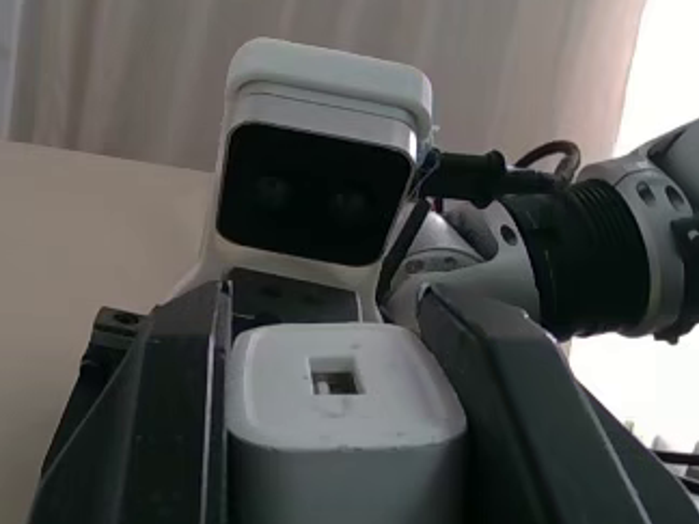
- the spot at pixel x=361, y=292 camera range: 8 inches
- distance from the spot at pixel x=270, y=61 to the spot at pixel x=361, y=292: 2 inches
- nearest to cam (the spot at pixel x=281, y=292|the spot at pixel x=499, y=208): the spot at pixel x=281, y=292
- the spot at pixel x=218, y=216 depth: 8 inches
